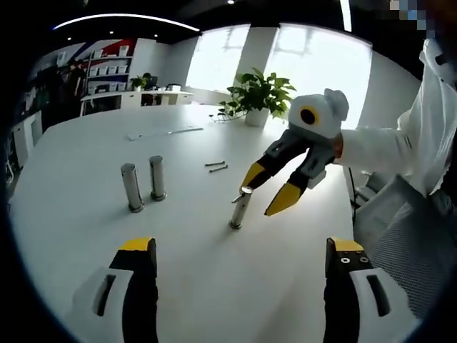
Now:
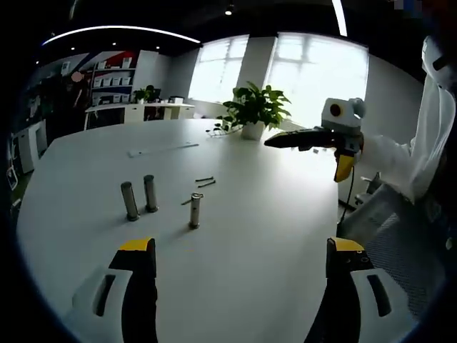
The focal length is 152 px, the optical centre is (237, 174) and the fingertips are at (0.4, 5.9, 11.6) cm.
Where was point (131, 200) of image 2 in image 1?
[133, 187]
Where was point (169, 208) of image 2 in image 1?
[177, 196]
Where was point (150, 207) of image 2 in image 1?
[156, 195]
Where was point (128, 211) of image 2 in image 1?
[129, 200]
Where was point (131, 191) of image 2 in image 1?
[134, 176]
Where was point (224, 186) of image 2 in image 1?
[236, 171]
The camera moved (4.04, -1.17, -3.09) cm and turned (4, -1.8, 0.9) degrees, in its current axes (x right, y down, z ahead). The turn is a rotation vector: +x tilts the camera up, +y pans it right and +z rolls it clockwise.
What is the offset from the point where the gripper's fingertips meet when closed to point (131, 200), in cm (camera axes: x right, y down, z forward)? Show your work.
Same point in image 1: (133, 187)
Lens distortion: too large to triangulate
Depth ≈ 18.9 cm
Right of the camera ≈ -16.5 cm
Down from the camera ≈ 4.0 cm
Offset = (right, down, depth) − fingertips = (-16.5, 4.0, 18.9) − (0.4, 5.9, 11.6) = (-16.9, -1.9, 7.3) cm
Between the fingers? no
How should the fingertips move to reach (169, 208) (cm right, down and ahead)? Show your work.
Same point in image 1: (177, 196)
Lens distortion: too large to triangulate
Depth ≈ 25.5 cm
Right of the camera ≈ -12.6 cm
Down from the camera ≈ 6.2 cm
Offset = (right, down, depth) − fingertips = (-12.6, 6.2, 25.5) − (0.4, 5.9, 11.6) = (-13.0, 0.3, 13.9) cm
Between the fingers? no
